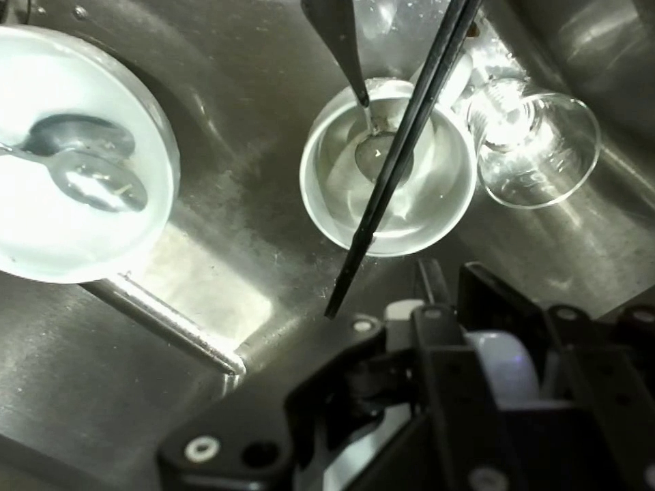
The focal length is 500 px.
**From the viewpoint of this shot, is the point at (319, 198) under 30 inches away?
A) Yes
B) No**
A)

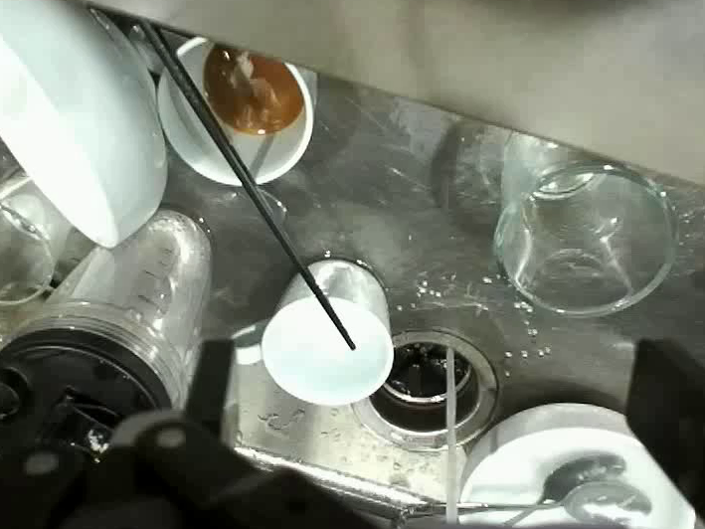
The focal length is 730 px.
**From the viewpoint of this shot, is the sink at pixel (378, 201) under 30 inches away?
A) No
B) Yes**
B)

